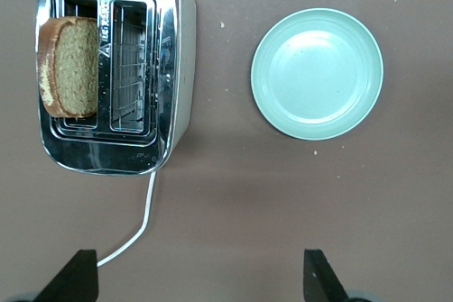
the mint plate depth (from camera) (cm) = 54
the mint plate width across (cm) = 20
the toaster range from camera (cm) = 38
